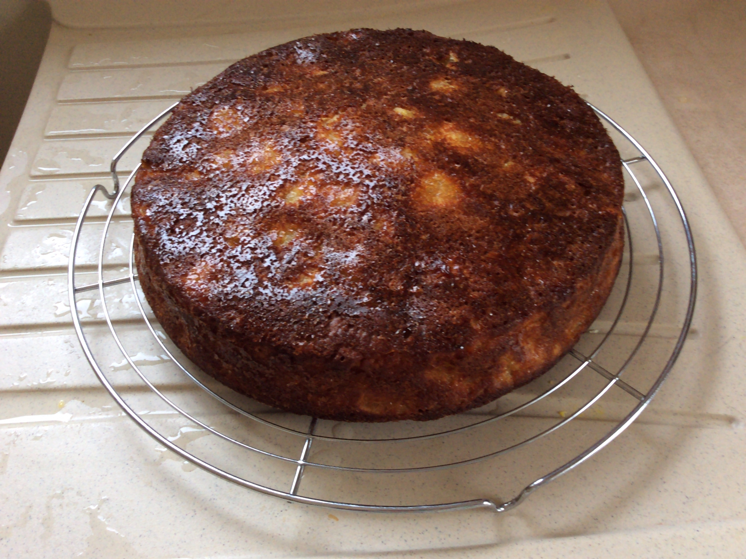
In three-dimensional space, how far apart are the wire cooling rack at (408, 448) and the round cake at (377, 223) (millimeters)? A rough figure will do.
Answer: 111 millimeters
I'm about to grab the wire cooling rack at (408, 448). How wide is it (millimeters)? A rough figure will do.
Answer: 279 millimeters
narrower than 500 millimeters, the round cake at (377, 223)?
Answer: Yes
